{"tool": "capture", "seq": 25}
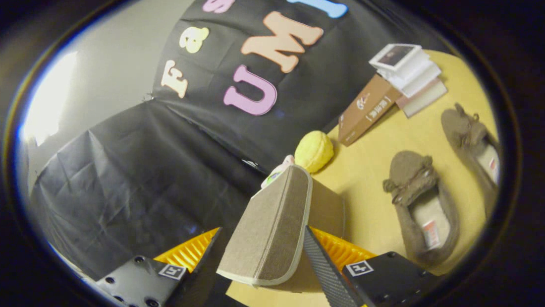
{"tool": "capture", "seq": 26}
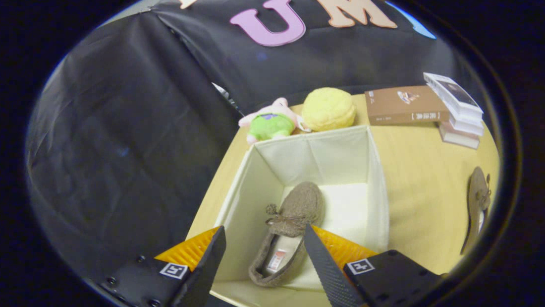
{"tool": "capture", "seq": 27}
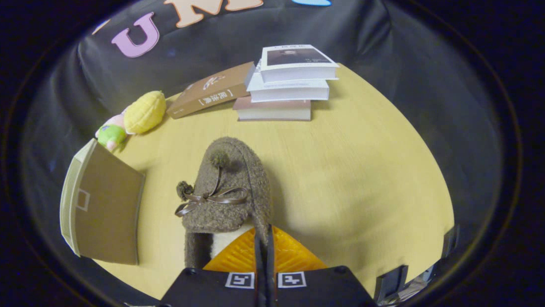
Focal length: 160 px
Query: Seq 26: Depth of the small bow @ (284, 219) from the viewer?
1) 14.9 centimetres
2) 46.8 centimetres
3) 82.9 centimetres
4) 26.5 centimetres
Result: 4) 26.5 centimetres
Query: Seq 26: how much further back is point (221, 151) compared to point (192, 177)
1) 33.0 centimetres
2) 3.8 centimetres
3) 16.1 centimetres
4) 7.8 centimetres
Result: 3) 16.1 centimetres
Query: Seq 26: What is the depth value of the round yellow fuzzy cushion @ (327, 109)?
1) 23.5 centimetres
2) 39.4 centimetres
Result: 2) 39.4 centimetres
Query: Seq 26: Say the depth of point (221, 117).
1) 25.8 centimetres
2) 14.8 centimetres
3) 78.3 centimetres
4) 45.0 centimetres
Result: 3) 78.3 centimetres
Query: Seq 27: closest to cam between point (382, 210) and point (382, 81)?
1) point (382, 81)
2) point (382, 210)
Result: 2) point (382, 210)
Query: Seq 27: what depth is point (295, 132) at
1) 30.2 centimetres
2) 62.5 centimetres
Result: 1) 30.2 centimetres
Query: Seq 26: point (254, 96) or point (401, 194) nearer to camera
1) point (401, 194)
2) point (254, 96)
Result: 1) point (401, 194)
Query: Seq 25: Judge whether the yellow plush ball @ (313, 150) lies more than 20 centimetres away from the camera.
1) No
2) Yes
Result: 2) Yes
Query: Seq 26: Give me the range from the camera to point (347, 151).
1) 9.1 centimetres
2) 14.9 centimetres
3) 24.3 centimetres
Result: 3) 24.3 centimetres
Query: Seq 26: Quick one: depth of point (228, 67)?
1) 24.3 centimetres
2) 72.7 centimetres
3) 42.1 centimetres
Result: 2) 72.7 centimetres
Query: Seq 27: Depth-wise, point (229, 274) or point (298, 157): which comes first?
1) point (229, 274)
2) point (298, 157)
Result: 1) point (229, 274)
